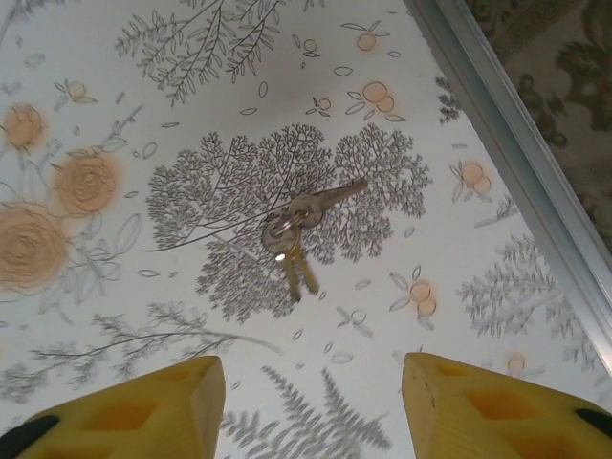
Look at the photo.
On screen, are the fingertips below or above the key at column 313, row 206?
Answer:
below
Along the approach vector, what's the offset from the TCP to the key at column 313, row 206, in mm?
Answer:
91 millimetres
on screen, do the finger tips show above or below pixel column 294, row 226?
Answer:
below
